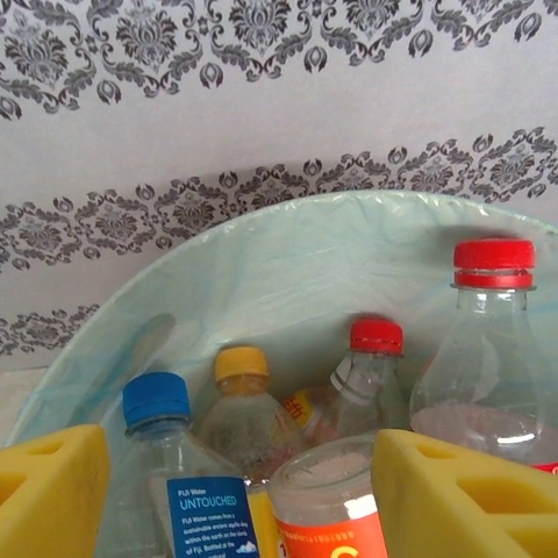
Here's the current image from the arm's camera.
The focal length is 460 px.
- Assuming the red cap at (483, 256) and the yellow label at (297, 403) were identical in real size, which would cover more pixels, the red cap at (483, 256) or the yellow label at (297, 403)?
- The red cap.
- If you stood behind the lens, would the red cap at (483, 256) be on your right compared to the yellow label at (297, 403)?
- Yes.
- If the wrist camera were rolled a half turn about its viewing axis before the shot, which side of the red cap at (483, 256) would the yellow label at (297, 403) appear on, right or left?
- Right.
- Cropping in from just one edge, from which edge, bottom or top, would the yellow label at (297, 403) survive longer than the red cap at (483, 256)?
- Top.
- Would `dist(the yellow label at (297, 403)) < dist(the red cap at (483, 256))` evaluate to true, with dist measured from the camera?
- No.
